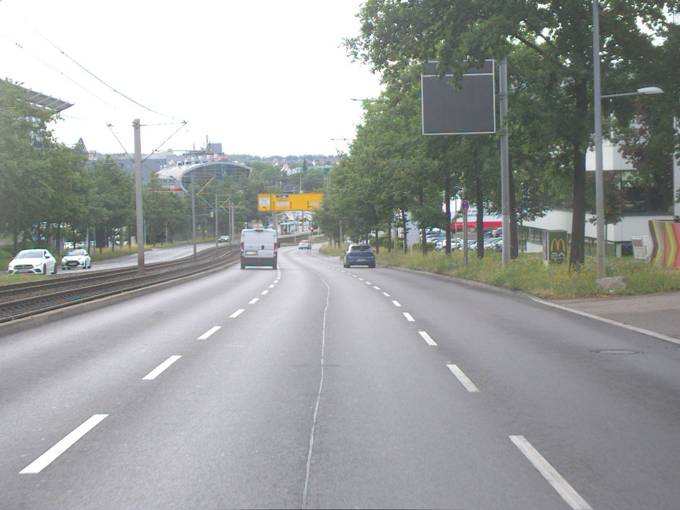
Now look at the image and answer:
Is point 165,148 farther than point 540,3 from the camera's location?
Yes

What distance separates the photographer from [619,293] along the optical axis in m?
32.7

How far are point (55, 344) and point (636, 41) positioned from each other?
22.5 m

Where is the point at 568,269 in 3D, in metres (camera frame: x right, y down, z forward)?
(6.37, 0.40, 40.66)

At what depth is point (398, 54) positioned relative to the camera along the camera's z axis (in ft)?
129

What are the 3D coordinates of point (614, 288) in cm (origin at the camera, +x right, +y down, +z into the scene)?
(625, 76, 3320)

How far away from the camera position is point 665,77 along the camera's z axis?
1434 inches

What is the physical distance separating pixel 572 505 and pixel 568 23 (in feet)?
97.6

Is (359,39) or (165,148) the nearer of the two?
(359,39)

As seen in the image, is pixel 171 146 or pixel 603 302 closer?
pixel 603 302

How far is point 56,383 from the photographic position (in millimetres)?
14806

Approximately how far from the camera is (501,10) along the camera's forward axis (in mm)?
38225

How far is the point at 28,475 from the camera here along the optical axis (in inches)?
356

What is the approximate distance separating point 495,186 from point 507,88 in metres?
9.28

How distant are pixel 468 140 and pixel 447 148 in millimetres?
2932

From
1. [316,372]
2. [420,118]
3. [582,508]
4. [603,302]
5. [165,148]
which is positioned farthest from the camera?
[165,148]

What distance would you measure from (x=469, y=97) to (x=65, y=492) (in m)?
40.2

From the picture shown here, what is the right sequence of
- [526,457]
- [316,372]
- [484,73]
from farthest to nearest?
[484,73] → [316,372] → [526,457]

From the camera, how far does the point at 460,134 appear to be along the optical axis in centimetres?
4771

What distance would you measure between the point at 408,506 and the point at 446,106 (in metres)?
40.3

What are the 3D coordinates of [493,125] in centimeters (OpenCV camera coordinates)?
(503, -423, 4783)

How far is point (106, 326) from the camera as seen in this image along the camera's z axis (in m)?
23.8

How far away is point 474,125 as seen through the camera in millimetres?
47896
